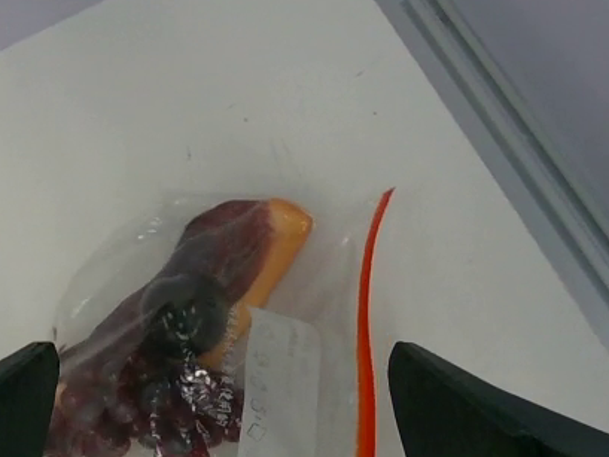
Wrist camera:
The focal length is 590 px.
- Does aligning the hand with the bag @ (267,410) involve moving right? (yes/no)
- Yes.
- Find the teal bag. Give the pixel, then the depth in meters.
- I can't answer that: there isn't a teal bag in the photo.
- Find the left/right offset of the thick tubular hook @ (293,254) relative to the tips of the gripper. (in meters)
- I don't see a thick tubular hook.
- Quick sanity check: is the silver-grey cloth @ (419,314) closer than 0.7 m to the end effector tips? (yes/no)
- I can't spot any silver-grey cloth.
